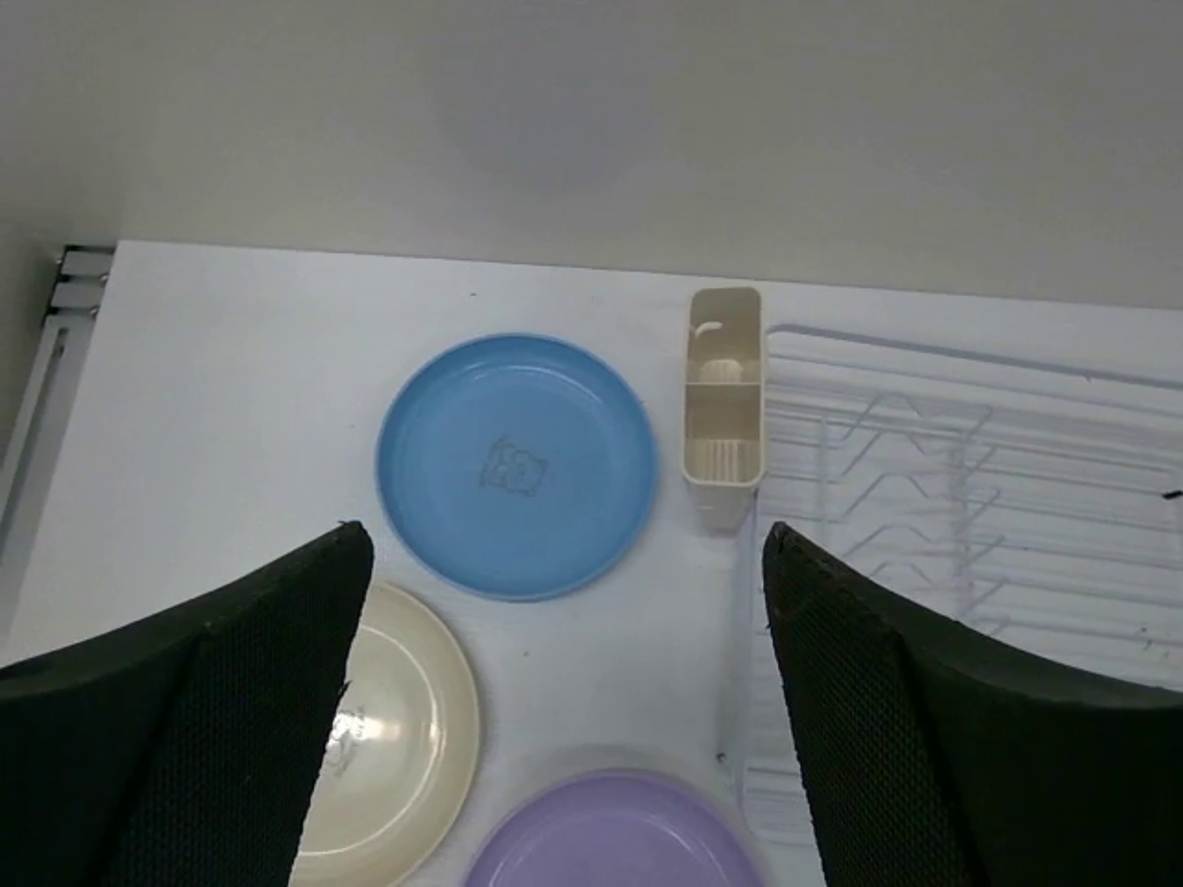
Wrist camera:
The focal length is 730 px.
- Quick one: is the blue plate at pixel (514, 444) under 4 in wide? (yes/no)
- no
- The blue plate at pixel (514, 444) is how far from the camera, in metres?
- The blue plate at pixel (514, 444) is at a depth of 0.539 m.
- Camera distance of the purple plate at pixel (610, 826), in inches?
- The distance from the camera to the purple plate at pixel (610, 826) is 17.9 in.
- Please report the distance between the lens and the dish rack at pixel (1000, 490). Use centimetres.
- Looking through the camera, the dish rack at pixel (1000, 490) is about 56.5 cm away.
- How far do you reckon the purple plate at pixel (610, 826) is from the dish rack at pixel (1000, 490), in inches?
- The direct distance between the purple plate at pixel (610, 826) and the dish rack at pixel (1000, 490) works out to 15.2 in.
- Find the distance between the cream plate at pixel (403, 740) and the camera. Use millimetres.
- The cream plate at pixel (403, 740) sits 464 mm from the camera.
